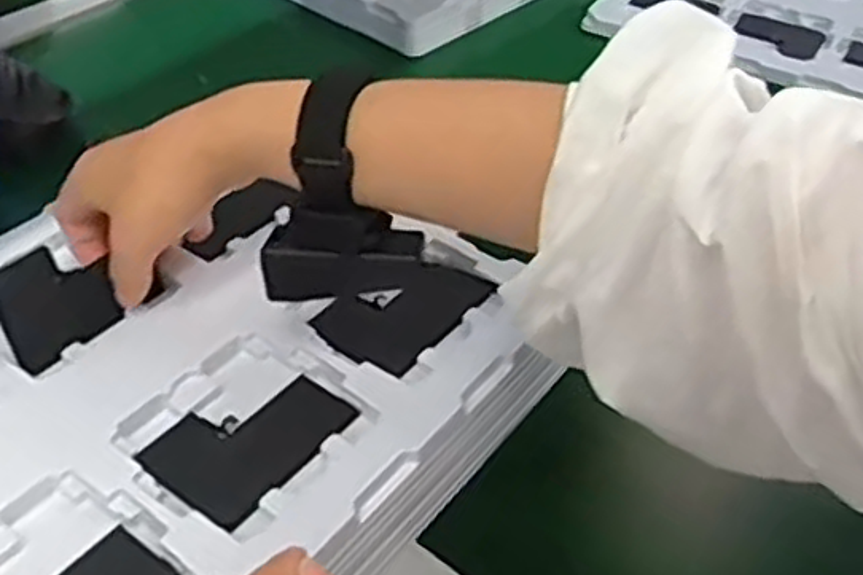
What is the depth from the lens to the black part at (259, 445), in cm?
42.6
